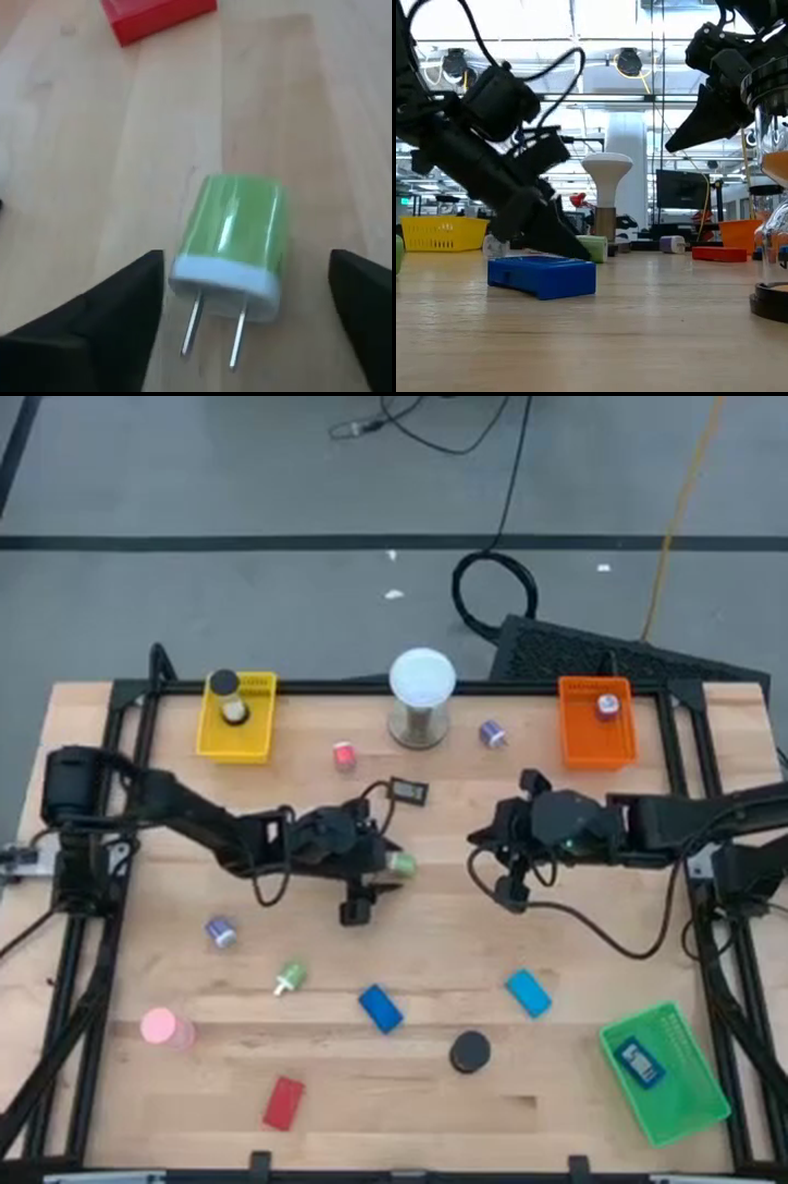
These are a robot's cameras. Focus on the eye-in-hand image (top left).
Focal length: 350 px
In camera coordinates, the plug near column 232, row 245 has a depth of 9.0 cm.
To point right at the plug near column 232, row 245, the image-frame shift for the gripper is up.
